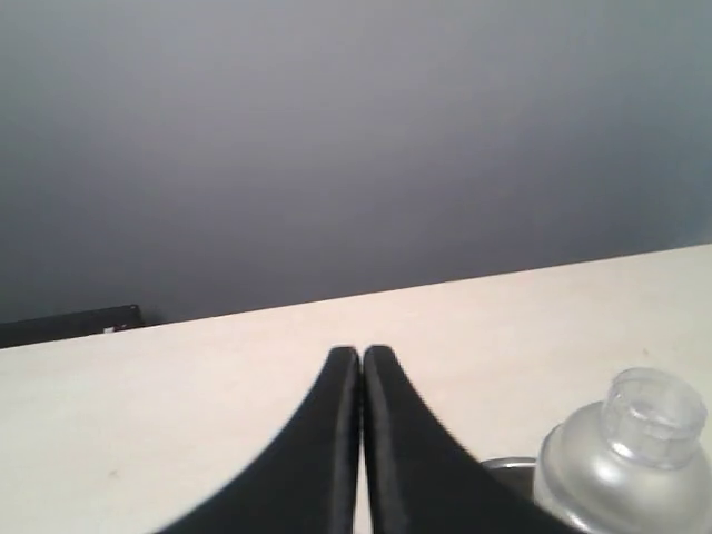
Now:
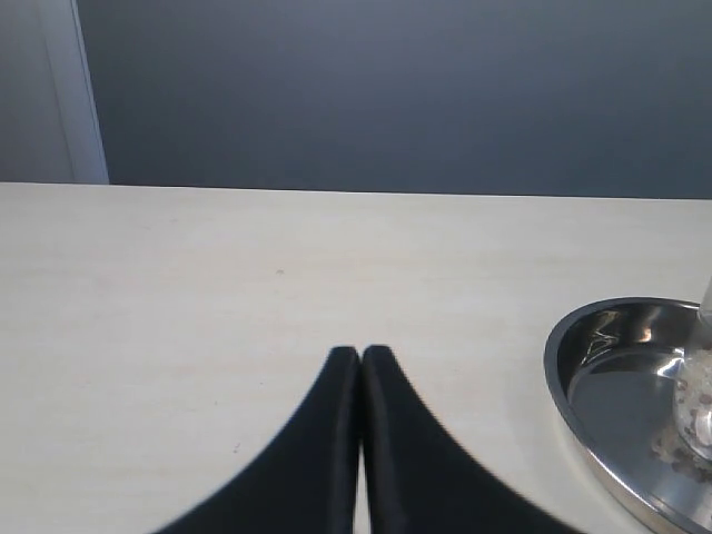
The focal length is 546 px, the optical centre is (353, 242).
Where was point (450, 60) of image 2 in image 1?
[315, 135]
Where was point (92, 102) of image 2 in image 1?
out of view
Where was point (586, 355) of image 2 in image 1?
out of view
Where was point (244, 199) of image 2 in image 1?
[90, 355]
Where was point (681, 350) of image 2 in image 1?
hidden
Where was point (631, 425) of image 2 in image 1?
out of view
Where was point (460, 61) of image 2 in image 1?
[326, 135]
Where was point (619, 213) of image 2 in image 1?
[488, 304]
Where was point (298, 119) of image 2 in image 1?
[162, 211]
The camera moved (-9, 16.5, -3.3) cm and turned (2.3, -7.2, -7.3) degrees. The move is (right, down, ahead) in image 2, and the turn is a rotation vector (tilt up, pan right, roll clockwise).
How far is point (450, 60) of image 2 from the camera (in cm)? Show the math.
In image 1: (315, 135)
Lens distortion: small
Without the rotation = (315, 135) rotated by (-2.3, 7.2, 7.3) degrees = (396, 158)
Disparity in y = 158 - 60 = 98 px
Pixels from centre = 158 - 242 = -84 px
Depth = (focal length * move down - pixels from centre * move ahead) / disparity = (546 * 16.5 - (-84) * (-3.3)) / 98 = (9009 - 277.2) / 98 = 8731.8 / 98 = 89.1 cm
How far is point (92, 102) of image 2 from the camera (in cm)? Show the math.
In image 1: out of view, so can't triangulate
Estimated depth ≈ 88.8 cm
